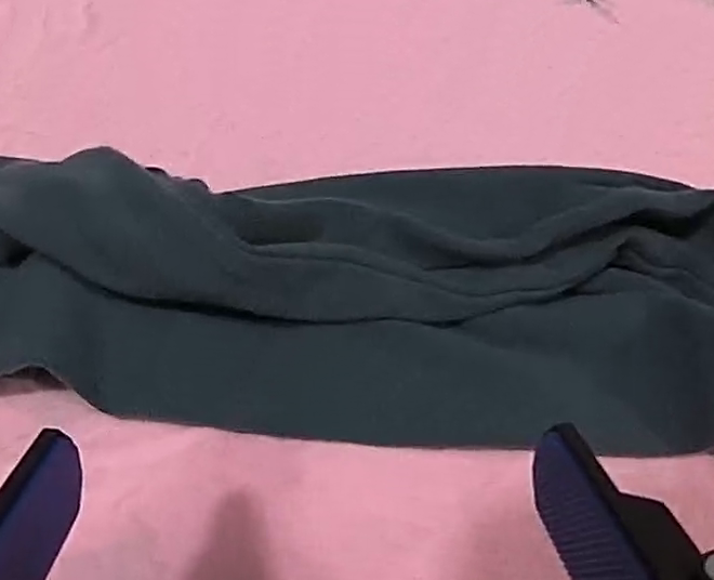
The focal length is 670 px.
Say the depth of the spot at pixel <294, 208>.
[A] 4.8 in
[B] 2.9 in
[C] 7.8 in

[C] 7.8 in

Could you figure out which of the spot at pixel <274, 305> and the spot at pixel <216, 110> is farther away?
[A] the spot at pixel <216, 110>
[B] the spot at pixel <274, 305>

[A] the spot at pixel <216, 110>

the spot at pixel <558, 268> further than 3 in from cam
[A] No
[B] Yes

[B] Yes

